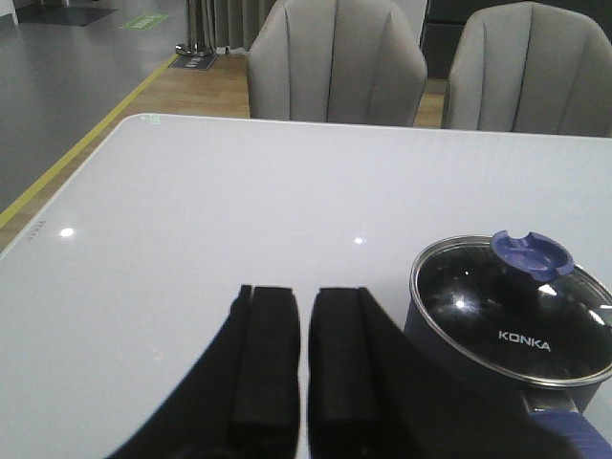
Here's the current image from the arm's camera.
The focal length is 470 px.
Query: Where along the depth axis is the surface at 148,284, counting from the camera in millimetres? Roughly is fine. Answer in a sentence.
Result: Seen from the camera, the surface at 148,284 lies at a depth of 507 millimetres.
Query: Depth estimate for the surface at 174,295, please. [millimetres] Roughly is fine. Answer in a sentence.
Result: From the look of it, the surface at 174,295 is 494 millimetres from the camera.
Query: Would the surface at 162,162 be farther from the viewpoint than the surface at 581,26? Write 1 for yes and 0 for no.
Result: 0
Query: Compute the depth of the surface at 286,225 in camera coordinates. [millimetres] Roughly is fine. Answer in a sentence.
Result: Along the camera's viewing axis, the surface at 286,225 is 614 millimetres out.
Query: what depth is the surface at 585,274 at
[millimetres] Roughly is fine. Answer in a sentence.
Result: The z-distance from the camera to the surface at 585,274 is 419 millimetres.
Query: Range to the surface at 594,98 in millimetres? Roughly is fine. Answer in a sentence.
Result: From the viewpoint of this photo, the surface at 594,98 is 1203 millimetres away.
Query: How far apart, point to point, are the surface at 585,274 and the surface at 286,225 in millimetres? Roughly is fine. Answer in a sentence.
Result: distance from the surface at 585,274 to the surface at 286,225 is roughly 337 millimetres
